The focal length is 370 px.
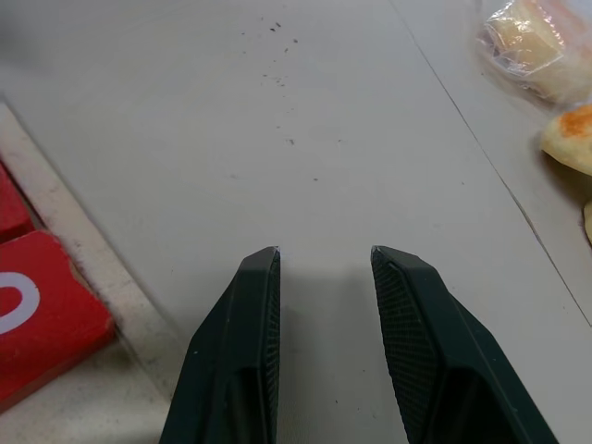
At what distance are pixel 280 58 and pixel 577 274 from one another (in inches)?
6.65

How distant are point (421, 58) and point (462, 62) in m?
0.038

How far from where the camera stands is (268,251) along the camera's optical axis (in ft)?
0.304

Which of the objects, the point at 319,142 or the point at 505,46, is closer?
the point at 319,142

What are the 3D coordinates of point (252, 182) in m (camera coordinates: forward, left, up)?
(0.127, 0.014, 0.014)

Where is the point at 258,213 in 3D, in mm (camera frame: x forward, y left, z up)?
(121, 11, 3)

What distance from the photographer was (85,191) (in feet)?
0.342

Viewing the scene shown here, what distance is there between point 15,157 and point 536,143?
9.91 inches

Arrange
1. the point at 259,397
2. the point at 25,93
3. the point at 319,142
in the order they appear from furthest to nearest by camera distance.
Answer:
the point at 319,142 > the point at 25,93 > the point at 259,397

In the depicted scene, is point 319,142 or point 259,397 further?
point 319,142

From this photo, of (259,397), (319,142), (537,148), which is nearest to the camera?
(259,397)

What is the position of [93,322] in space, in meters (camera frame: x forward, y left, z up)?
(0.081, 0.044, -0.023)

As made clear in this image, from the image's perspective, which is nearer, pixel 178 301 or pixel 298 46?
pixel 178 301

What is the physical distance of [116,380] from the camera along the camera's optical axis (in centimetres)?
8.3

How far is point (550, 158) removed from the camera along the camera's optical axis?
0.212m

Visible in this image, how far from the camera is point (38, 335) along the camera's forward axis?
0.076 meters

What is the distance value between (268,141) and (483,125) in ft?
0.441

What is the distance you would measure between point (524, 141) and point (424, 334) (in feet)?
0.639

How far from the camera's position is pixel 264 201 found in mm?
124

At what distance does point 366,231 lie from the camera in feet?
0.434

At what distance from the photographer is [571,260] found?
0.168 metres

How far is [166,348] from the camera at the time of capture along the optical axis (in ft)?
0.293

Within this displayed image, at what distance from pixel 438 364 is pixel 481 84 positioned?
0.735ft
